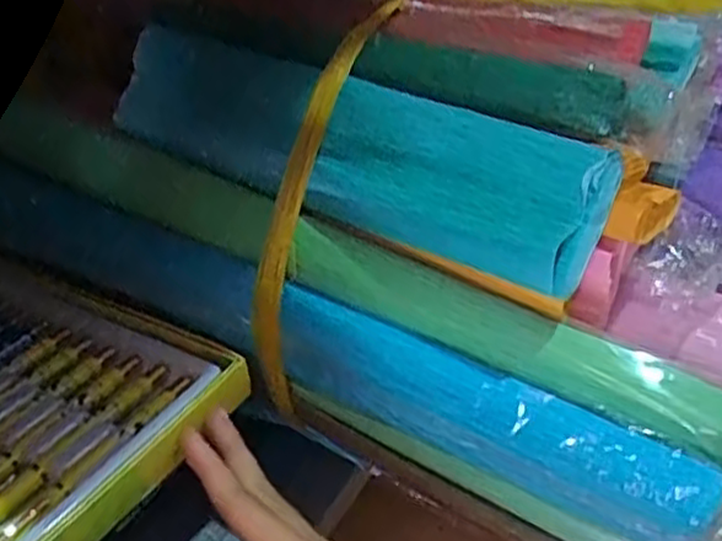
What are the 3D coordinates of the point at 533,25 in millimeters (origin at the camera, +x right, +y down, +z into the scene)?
(79, -112, 351)

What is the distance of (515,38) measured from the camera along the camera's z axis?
1.143 ft

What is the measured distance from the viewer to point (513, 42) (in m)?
0.347

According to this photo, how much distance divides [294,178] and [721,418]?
0.199m

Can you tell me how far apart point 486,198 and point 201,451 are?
16.4 cm

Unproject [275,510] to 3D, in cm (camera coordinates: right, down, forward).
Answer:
(-3.6, 10.2, 32.8)

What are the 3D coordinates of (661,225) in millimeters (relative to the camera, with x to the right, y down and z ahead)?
(125, -19, 321)

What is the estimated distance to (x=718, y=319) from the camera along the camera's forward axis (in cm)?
34.2

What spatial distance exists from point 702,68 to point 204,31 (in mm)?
248

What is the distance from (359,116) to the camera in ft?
1.108

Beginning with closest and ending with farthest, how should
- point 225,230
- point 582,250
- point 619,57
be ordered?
1. point 582,250
2. point 619,57
3. point 225,230

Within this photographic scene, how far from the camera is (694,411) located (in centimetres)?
28.2

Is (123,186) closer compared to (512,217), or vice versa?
(512,217)

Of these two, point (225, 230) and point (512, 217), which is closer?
point (512, 217)

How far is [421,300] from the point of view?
33.0cm

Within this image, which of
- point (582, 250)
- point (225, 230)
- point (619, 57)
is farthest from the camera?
point (225, 230)

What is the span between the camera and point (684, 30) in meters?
0.357

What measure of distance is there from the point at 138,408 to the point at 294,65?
17.8cm

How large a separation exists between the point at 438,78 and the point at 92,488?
0.228 m

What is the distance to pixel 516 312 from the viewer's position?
12.42 inches

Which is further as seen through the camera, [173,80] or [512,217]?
[173,80]

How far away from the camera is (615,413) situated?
293mm

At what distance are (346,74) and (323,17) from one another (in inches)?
2.22
